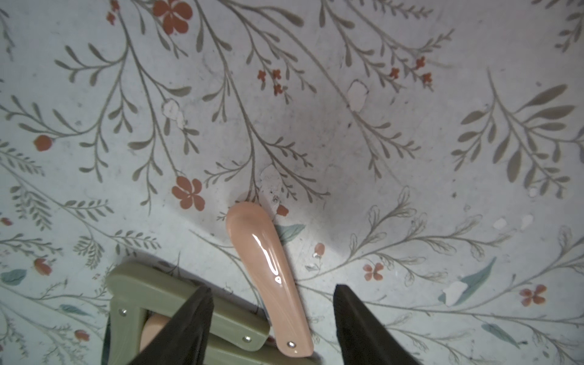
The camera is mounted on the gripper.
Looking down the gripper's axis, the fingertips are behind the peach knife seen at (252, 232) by 0.6 inches.
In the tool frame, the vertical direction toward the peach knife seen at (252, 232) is up.
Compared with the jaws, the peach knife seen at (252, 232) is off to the left.
